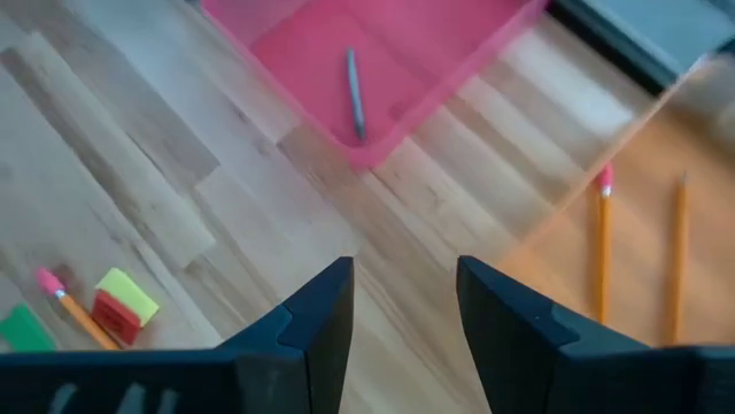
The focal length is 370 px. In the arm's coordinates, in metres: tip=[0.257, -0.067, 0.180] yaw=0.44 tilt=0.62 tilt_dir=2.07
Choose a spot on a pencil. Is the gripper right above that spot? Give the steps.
Pencil: at (682, 193)
Where the gripper would land: (399, 294)
Offset right in the picture ≈ 0.241 m
Offset up in the picture ≈ 0.082 m
Picture right, in the arm's axes = (cos(yaw), sin(yaw)) = (cos(0.44), sin(0.44)) = (0.905, 0.426)
Picture up, in the arm's axes = (-sin(yaw), cos(yaw)) = (-0.426, 0.905)
Move = offset right * picture right + offset up * picture up = 0.241 * (0.905, 0.426) + 0.082 * (-0.426, 0.905) = (0.183, 0.177) m
Goal = tip + move = (0.257, -0.067) + (0.183, 0.177) = (0.440, 0.110) m
Distance to move = sqrt(0.183^2 + 0.177^2) = 0.255 m
Lined up (within 0.02 m)? 0.255 >= 0.02, so no
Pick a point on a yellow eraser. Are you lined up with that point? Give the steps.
Yellow eraser: at (116, 283)
Where the gripper would land: (399, 294)
Offset right in the picture ≈ -0.223 m
Offset up in the picture ≈ 0.008 m
Picture right, in the arm's axes = (cos(yaw), sin(yaw)) = (cos(0.44), sin(0.44)) = (0.905, 0.426)
Picture up, in the arm's axes = (-sin(yaw), cos(yaw)) = (-0.426, 0.905)
Move = offset right * picture right + offset up * picture up = -0.223 * (0.905, 0.426) + 0.008 * (-0.426, 0.905) = (-0.205, -0.088) m
Goal = tip + move = (0.257, -0.067) + (-0.205, -0.088) = (0.052, -0.155) m
Distance to move = sqrt((-0.205)^2 + (-0.088)^2) = 0.223 m
Lined up (within 0.02 m)? 0.223 >= 0.02, so no
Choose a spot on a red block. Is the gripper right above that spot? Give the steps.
Red block: at (113, 315)
Where the gripper would land: (399, 294)
Offset right in the picture ≈ -0.219 m
Offset up in the picture ≈ -0.017 m
Picture right, in the arm's axes = (cos(yaw), sin(yaw)) = (cos(0.44), sin(0.44)) = (0.905, 0.426)
Picture up, in the arm's axes = (-sin(yaw), cos(yaw)) = (-0.426, 0.905)
Move = offset right * picture right + offset up * picture up = -0.219 * (0.905, 0.426) + (-0.017) * (-0.426, 0.905) = (-0.191, -0.109) m
Goal = tip + move = (0.257, -0.067) + (-0.191, -0.109) = (0.066, -0.176) m
Distance to move = sqrt((-0.191)^2 + (-0.109)^2) = 0.220 m
Lined up (within 0.02 m)? 0.220 >= 0.02, so no
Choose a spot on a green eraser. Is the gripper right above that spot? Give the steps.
Green eraser: at (24, 334)
Where the gripper would land: (399, 294)
Offset right in the picture ≈ -0.290 m
Offset up in the picture ≈ -0.031 m
Picture right, in the arm's axes = (cos(yaw), sin(yaw)) = (cos(0.44), sin(0.44)) = (0.905, 0.426)
Picture up, in the arm's axes = (-sin(yaw), cos(yaw)) = (-0.426, 0.905)
Move = offset right * picture right + offset up * picture up = -0.290 * (0.905, 0.426) + (-0.031) * (-0.426, 0.905) = (-0.249, -0.152) m
Goal = tip + move = (0.257, -0.067) + (-0.249, -0.152) = (0.008, -0.219) m
Distance to move = sqrt((-0.249)^2 + (-0.152)^2) = 0.292 m
Lined up (within 0.02 m)? 0.292 >= 0.02, so no
